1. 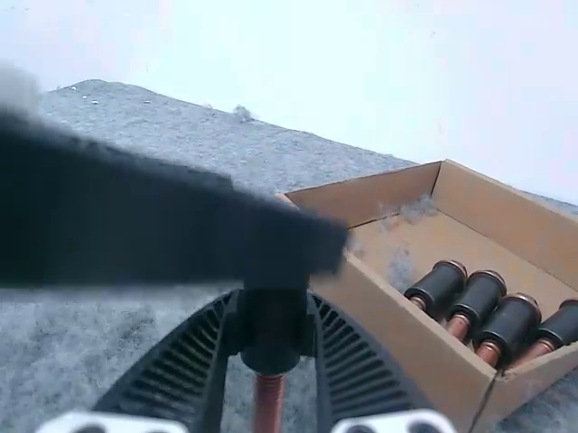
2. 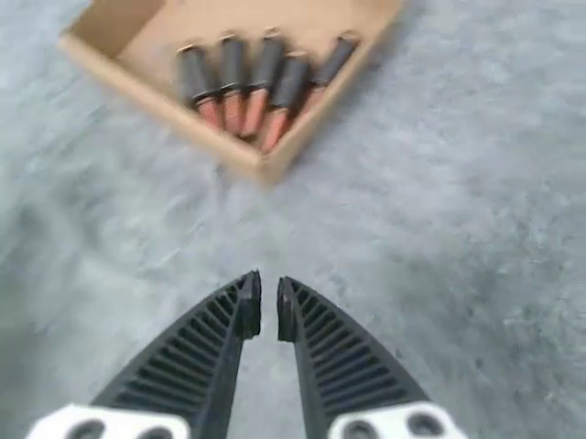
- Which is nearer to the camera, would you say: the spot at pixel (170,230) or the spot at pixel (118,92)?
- the spot at pixel (170,230)
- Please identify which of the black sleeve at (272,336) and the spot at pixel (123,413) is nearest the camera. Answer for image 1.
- the spot at pixel (123,413)
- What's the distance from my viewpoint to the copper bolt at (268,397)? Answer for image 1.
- 12.6 centimeters
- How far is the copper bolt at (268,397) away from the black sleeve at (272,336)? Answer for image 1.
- 2.4 centimeters
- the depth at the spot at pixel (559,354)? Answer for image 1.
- 16.3 centimeters
